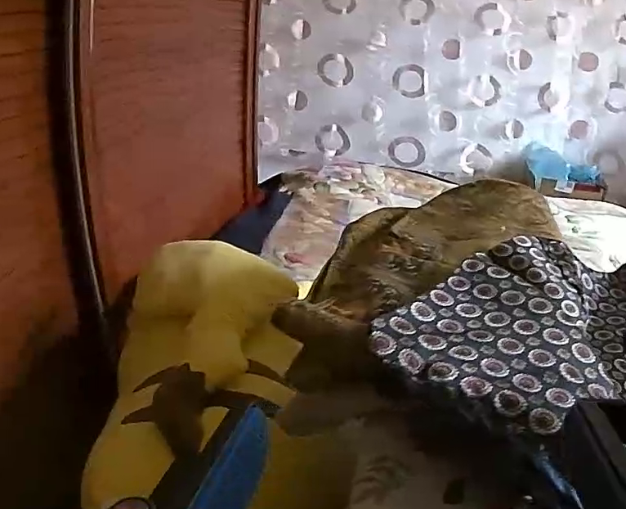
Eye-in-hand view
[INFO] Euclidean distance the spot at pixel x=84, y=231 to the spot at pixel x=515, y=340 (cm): 58
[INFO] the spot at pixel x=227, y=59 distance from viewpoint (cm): 106
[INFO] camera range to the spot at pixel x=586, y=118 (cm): 186
